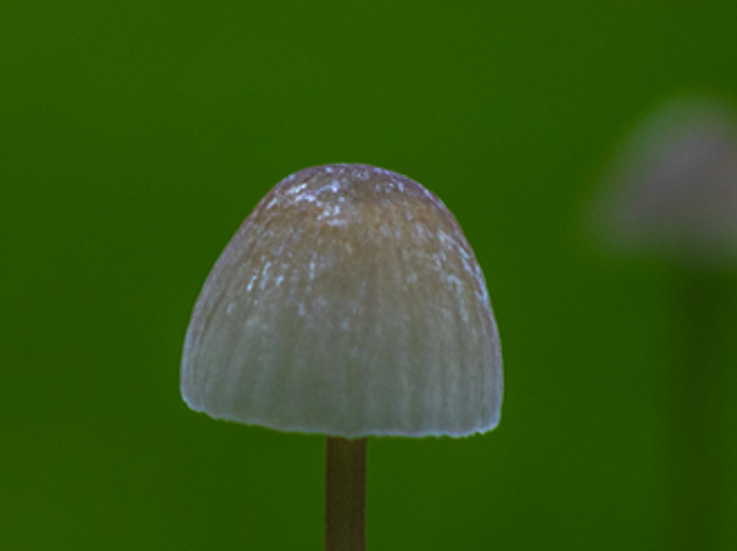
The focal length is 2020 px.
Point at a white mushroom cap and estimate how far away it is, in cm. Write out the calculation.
Location: (346, 314)
Endpoints: (196, 307), (496, 323)
Apparent size = sqrt((496 - 196)^2 + (323 - 307)^2) = 300 px
True size: about 1.5 cm
Depth = focal length * true size / apparent size = 2020 * 1.5 / 300 = 10.1 cm
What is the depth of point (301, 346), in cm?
9.9
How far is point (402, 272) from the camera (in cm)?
10.2
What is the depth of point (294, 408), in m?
0.098
